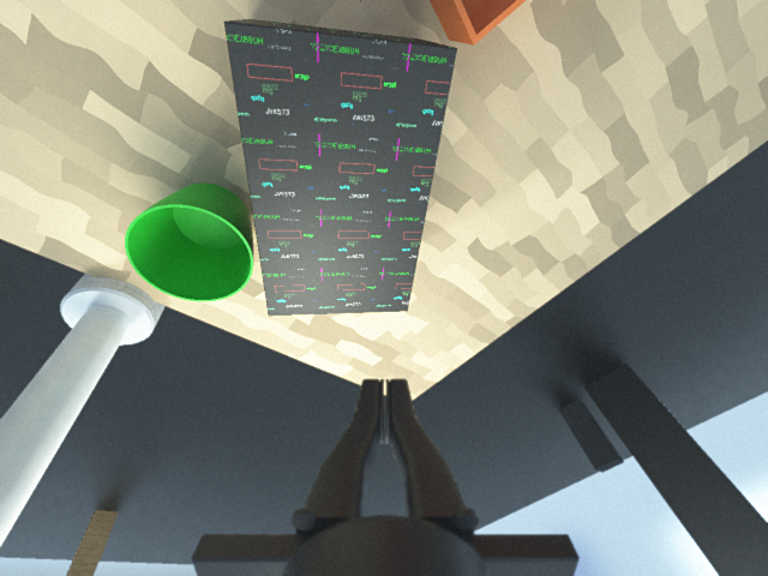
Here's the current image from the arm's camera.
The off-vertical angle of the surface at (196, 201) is 7 degrees.
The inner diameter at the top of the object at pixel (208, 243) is 10cm.
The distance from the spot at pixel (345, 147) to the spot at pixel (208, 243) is 21cm.
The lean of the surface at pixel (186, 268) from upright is 10 degrees.
